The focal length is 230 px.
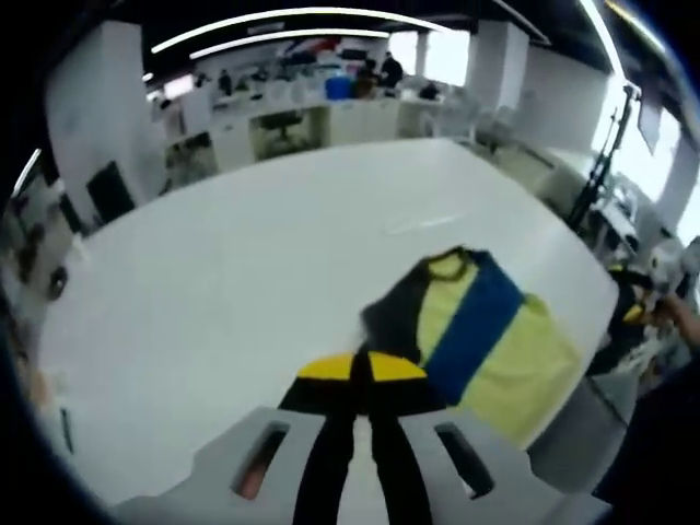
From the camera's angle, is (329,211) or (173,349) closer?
(173,349)

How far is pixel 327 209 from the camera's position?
0.636m

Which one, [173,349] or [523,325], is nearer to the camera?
[173,349]

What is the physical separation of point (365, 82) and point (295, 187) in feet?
6.517

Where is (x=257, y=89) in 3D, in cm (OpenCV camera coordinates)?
(-215.1, -352.9, 364.6)

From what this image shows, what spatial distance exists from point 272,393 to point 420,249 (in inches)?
17.20

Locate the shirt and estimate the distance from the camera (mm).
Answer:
[498,350], 358 mm

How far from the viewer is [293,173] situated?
78.5 cm

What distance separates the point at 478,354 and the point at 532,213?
64.4 cm

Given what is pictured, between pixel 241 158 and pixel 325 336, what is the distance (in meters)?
2.153

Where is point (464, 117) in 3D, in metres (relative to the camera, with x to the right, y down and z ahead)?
(1.168, -1.534, 2.062)

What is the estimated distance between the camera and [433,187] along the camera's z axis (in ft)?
2.442

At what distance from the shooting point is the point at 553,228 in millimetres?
641

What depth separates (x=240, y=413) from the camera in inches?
10.88

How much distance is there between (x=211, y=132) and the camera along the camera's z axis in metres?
1.575

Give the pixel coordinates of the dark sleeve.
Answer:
[389, 316]

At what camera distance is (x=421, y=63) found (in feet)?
13.063

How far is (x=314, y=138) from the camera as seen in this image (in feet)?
9.106

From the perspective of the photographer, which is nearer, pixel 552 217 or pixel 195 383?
pixel 195 383
